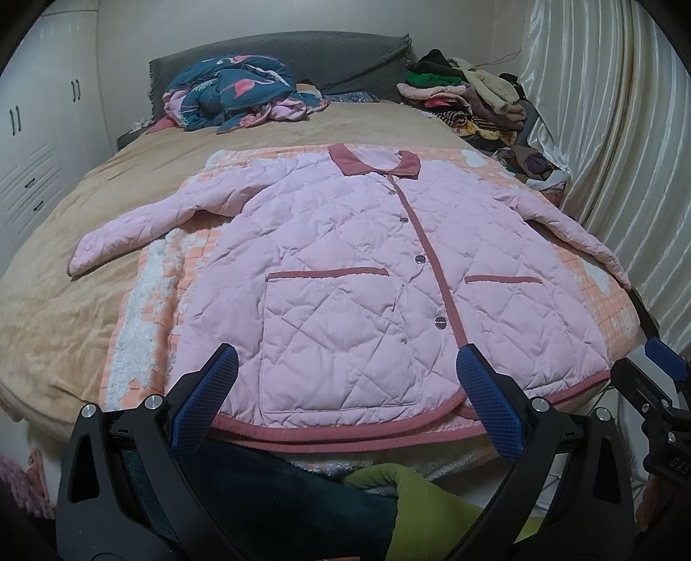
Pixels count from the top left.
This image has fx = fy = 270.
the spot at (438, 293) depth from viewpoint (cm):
30
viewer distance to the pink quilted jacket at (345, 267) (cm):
32
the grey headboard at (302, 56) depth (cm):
152
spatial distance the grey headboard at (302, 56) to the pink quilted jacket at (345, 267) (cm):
208
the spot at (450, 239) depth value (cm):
38
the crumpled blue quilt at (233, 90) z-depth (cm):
98
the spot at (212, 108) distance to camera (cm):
110
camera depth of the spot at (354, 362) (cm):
24
